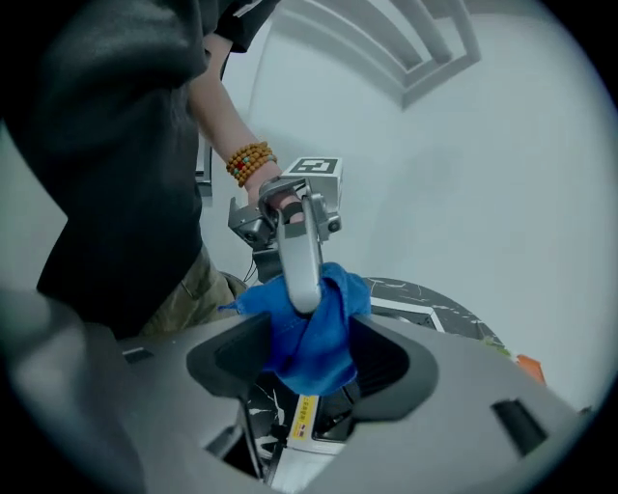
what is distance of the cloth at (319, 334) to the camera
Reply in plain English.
The camera sees the cloth at (319, 334) at a depth of 81 millimetres.

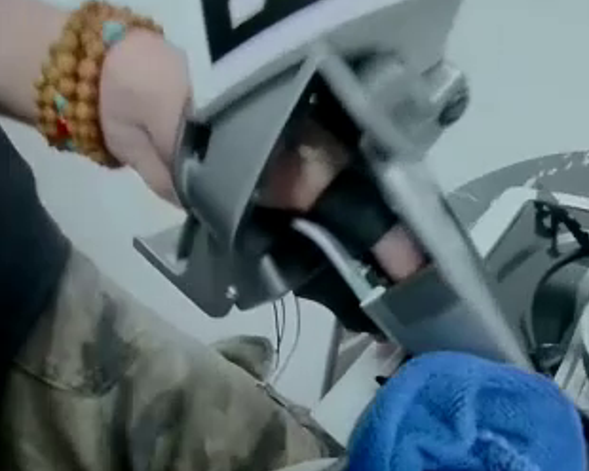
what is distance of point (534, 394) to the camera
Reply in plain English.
The camera sees point (534, 394) at a depth of 46 millimetres.

